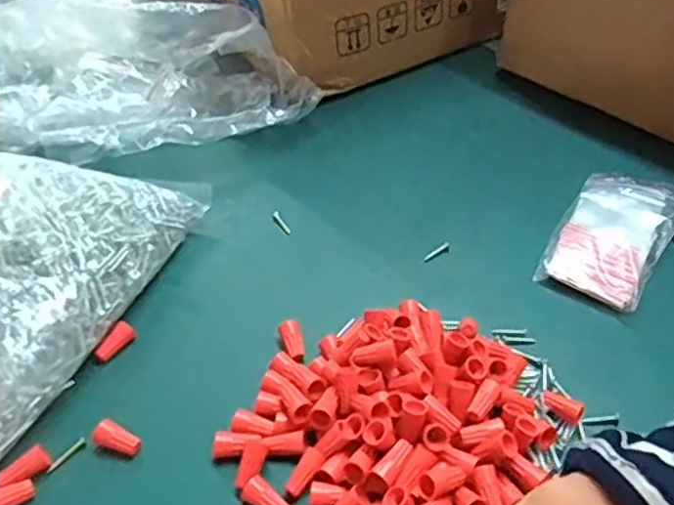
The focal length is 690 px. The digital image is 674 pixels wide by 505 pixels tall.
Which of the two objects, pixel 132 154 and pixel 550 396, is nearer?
pixel 550 396

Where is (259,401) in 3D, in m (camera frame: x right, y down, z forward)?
(-0.038, 0.076, 0.373)

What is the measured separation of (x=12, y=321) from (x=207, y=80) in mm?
275

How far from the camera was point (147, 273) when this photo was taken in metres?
0.431

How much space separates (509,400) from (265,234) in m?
0.201

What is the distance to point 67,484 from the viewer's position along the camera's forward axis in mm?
357

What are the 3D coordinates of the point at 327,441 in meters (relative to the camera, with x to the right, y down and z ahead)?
(-0.003, 0.091, 0.347)

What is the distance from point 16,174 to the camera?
1.399ft

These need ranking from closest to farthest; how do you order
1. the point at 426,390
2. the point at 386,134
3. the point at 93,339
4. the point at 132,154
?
the point at 426,390
the point at 93,339
the point at 132,154
the point at 386,134

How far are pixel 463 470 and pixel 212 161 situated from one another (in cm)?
29.5

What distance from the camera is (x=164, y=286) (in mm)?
447

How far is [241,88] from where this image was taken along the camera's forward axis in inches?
21.85

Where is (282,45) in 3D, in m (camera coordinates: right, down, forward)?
(-0.042, -0.165, 0.542)

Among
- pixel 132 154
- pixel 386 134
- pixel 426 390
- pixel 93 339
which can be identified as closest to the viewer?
pixel 426 390

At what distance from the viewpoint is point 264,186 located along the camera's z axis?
50.5 centimetres

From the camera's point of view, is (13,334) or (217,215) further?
(217,215)

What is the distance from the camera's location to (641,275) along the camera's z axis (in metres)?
0.413

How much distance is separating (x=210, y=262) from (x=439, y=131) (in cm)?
21.4

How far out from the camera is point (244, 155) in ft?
1.735

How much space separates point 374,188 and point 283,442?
0.212 metres

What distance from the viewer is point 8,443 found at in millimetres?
368

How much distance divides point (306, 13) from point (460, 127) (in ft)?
0.496

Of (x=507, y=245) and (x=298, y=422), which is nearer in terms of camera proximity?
(x=298, y=422)
